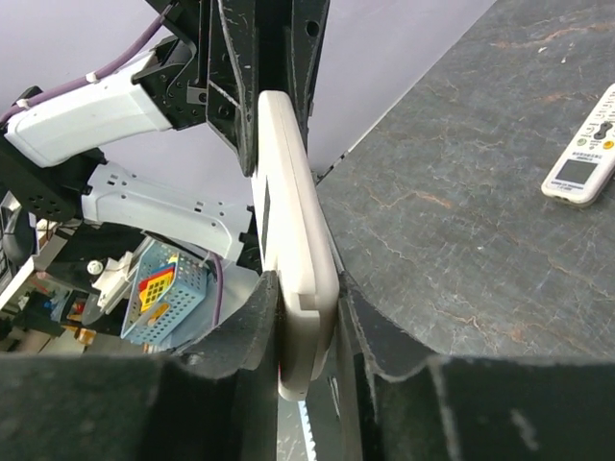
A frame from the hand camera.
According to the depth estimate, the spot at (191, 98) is 256 millimetres from the camera.
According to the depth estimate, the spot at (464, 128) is 559 millimetres from the camera.
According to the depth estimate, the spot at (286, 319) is 116 millimetres from the camera.
